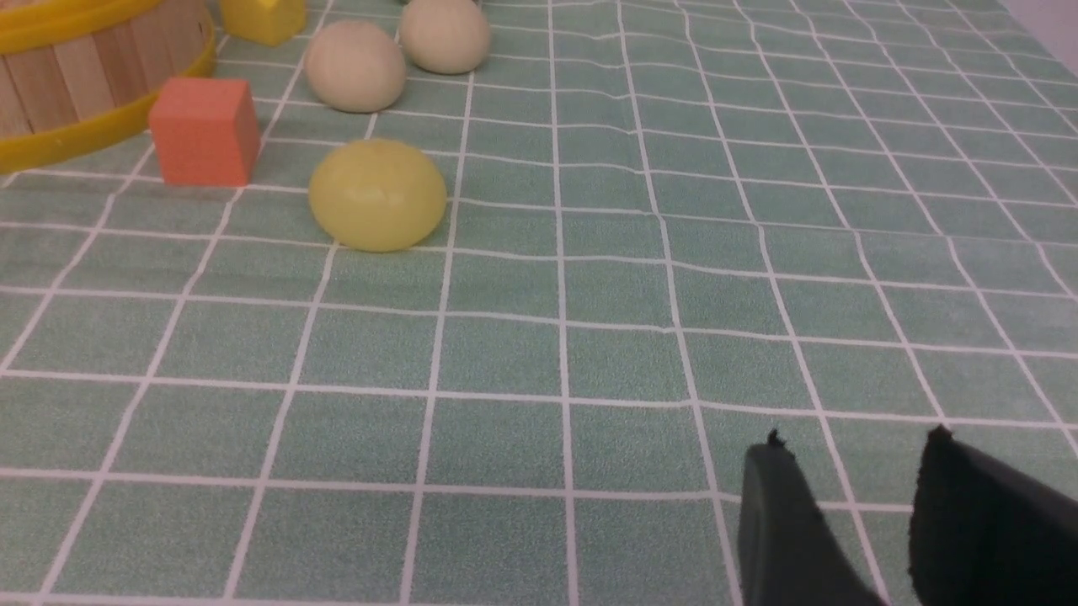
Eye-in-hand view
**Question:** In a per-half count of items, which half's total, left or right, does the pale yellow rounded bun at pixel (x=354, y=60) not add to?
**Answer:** right

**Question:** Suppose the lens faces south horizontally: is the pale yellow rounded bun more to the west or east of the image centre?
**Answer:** east

